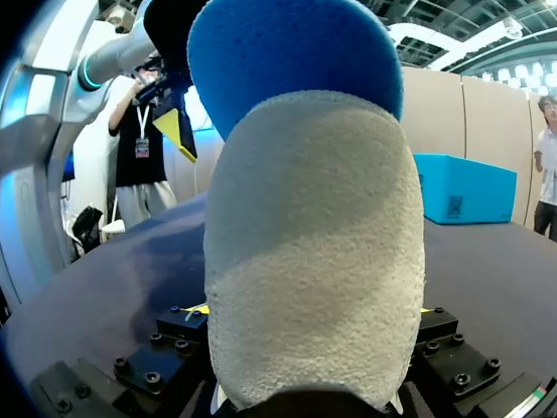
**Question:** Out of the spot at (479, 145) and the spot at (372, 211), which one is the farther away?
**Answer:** the spot at (479, 145)

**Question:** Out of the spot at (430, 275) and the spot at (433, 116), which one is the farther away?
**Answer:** the spot at (433, 116)

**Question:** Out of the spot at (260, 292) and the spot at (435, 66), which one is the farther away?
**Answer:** the spot at (435, 66)

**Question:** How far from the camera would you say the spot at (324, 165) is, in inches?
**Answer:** Roughly 2.1 inches.

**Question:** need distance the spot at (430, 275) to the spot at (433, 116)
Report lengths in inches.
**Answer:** Best guess: 77.7 inches.

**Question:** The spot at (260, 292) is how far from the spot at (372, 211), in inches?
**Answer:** Best guess: 1.4 inches.

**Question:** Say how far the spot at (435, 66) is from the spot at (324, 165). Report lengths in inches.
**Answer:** Somewhere around 236.9 inches.

